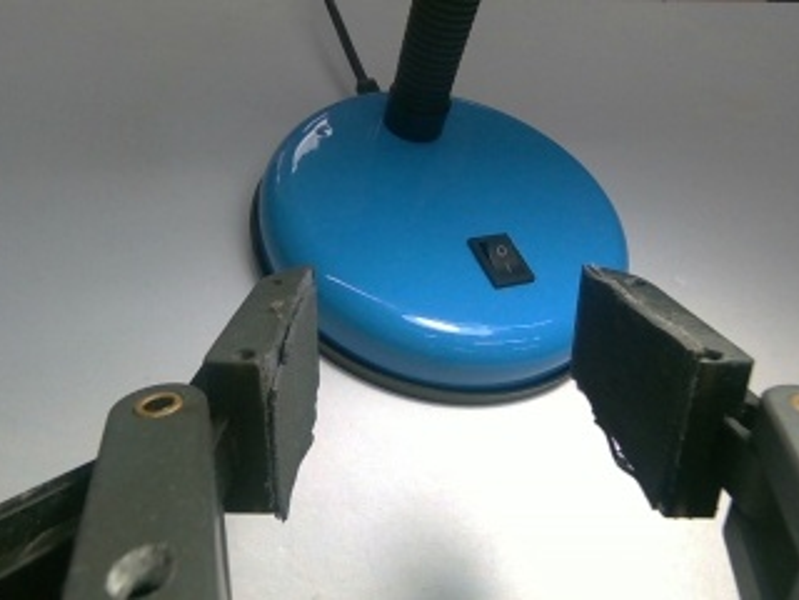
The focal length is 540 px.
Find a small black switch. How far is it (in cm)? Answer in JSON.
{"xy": [503, 266], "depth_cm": 17.3}
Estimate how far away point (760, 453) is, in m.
0.064
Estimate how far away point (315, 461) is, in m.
0.149
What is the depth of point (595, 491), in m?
0.159
